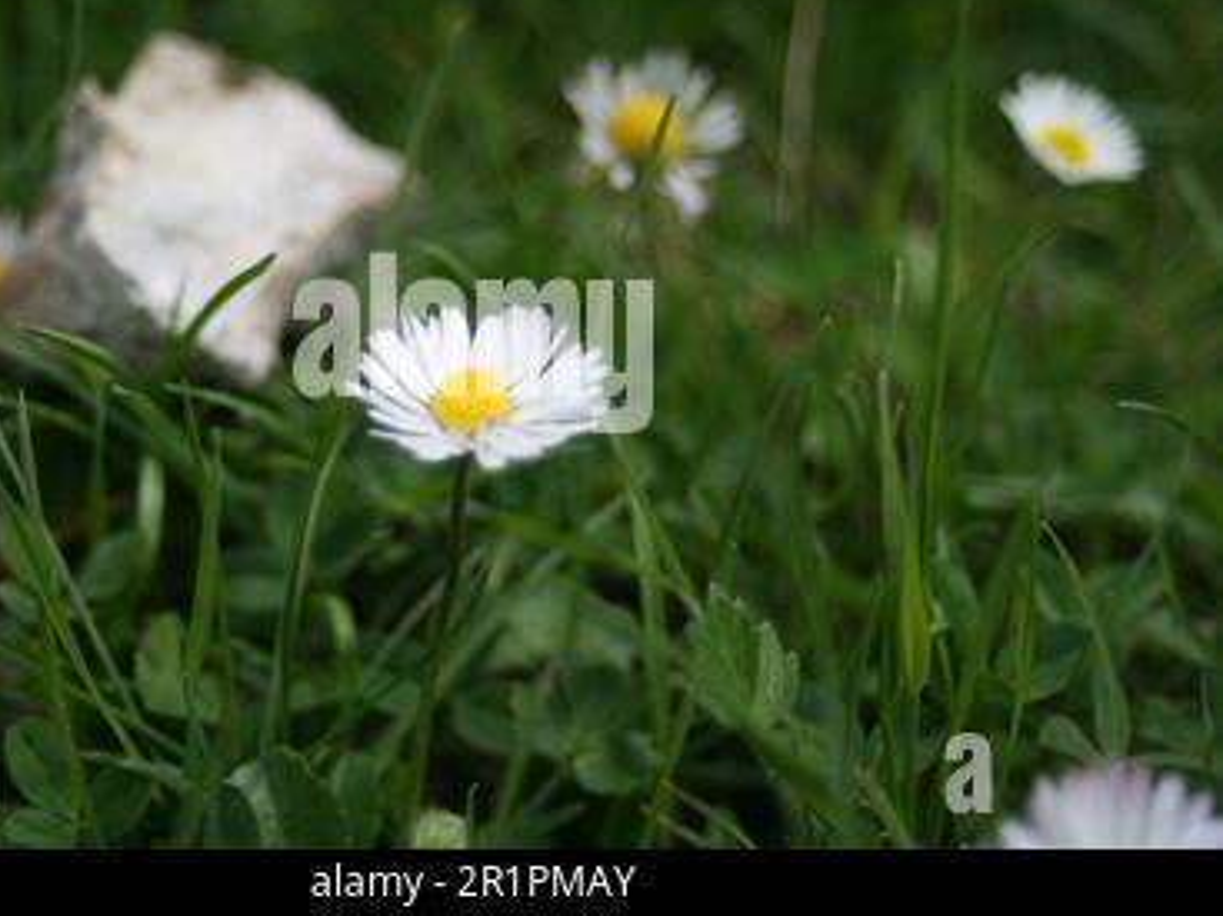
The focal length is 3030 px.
farthest of the spot at pixel 721,637 and the white rock	white rock
distance between the spot at pixel 721,637 and the spot at pixel 188,164 (cm)	11
the flower stem located at 438,637/the spot at pixel 1141,324 farther from lens	spot at pixel 1141,324
measured depth of the spot at pixel 238,194 (cm)	34
camera-nearest of the white daisy flower located at 481,384 and the spot at pixel 188,164	white daisy flower located at 481,384
